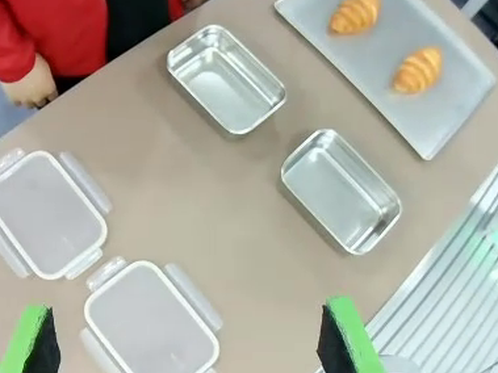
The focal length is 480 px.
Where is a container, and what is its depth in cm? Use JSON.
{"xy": [225, 82], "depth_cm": 79.6}
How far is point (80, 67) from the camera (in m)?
0.828
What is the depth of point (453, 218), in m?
0.756
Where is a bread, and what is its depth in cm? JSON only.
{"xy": [356, 13], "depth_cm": 82.7}
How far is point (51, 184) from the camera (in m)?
0.715
